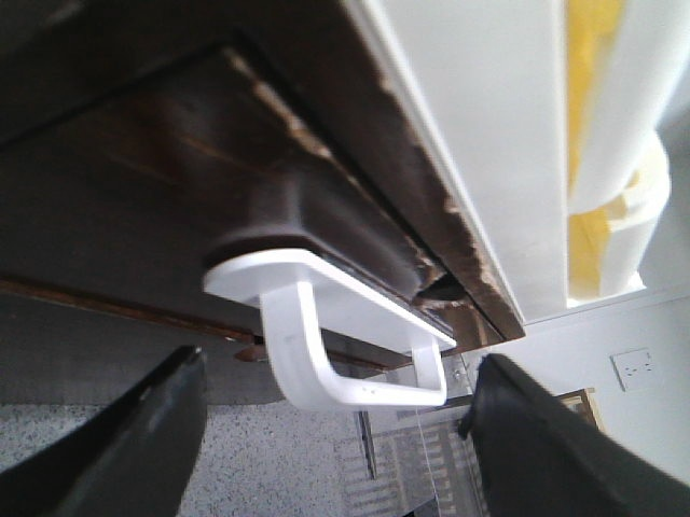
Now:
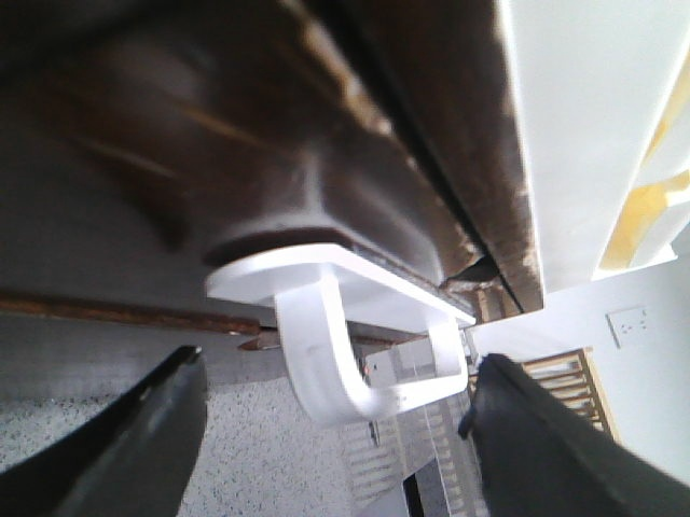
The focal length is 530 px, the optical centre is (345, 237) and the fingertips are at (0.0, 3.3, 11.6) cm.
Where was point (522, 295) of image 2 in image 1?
[495, 317]
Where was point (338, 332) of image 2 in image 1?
[311, 326]
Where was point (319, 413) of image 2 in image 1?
[296, 395]
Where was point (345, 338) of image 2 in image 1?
[317, 332]
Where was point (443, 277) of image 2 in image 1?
[413, 292]
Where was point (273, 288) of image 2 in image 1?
[258, 288]
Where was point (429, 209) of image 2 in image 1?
[380, 223]
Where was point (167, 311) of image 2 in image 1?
[172, 314]
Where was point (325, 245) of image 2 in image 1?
[298, 249]
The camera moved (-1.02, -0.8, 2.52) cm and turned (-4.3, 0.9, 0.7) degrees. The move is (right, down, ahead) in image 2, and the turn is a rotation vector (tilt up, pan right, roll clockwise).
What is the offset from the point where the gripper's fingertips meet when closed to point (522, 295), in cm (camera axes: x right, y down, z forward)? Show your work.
Same point in image 1: (495, 317)
Lens distortion: small
Without the rotation = (495, 317) rotated by (4.3, -0.9, -0.7) degrees = (486, 275)
Parallax in x = 486 - 522 = -36 px
Pixels from centre = 486 - 345 = 141 px
Depth = (focal length * move right - pixels from centre * move ahead) / parallax = (530 * (-1.02) - 141 * 2.52) / (-36) = (-540.6 - 355.32) / (-36) = -895.92 / (-36) = 24.9 cm
Right of the camera = (x - centre x) * depth / focal length = (522 - 345) * 24.9 / 530 = 8.3 cm
Down from the camera = (y - centre y) * depth / focal length = (295 - 237) * 24.9 / 530 = 2.7 cm
From the fingertips = (right, down, depth) - fingertips = (8.3, 2.7, 24.9) - (0.0, 3.3, 11.6) = (8.3, -0.6, 13.3) cm
Would closing now pinch that exact spot? no
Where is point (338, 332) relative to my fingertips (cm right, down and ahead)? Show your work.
Same point in image 1: (311, 326)
Lens distortion: small
Without the rotation = (311, 326) rotated by (4.3, -0.9, -0.7) degrees = (304, 286)
Parallax in y = 286 - 332 = -46 px
Pixels from centre = 286 - 237 = 49 px
Depth = (focal length * move down - pixels from centre * move ahead) / parallax = (530 * (-0.8) - 49 * 2.52) / (-46) = (-424 - 123.48) / (-46) = -547.48 / (-46) = 11.9 cm
Right of the camera = (x - centre x) * depth / focal length = (338 - 345) * 11.9 / 530 = -0.2 cm
Down from the camera = (y - centre y) * depth / focal length = (332 - 237) * 11.9 / 530 = 2.1 cm
From the fingertips = (right, down, depth) - fingertips = (-0.2, 2.1, 11.9) - (0.0, 3.3, 11.6) = (-0.2, -1.2, 0.3) cm
Would closing now pinch that exact spot? maybe
